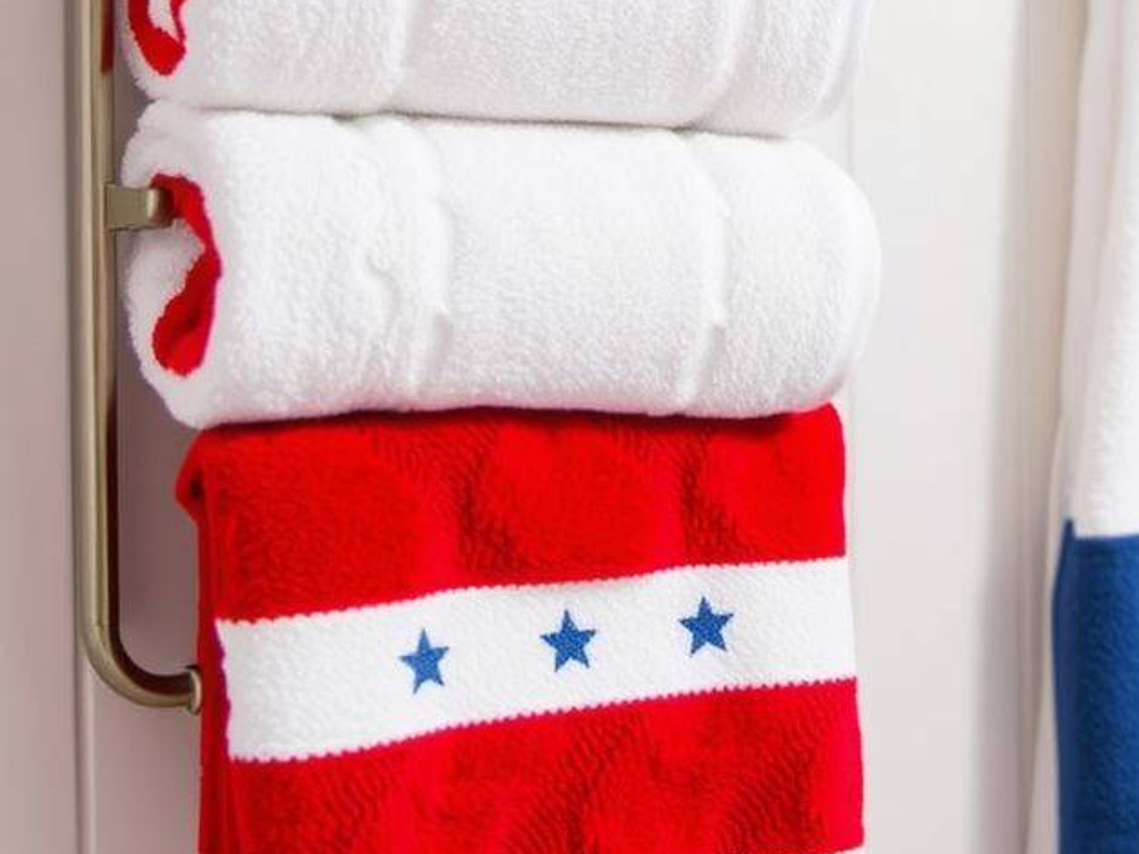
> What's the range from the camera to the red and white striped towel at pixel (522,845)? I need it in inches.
43.0 inches
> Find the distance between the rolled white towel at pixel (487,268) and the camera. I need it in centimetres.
104.4 centimetres
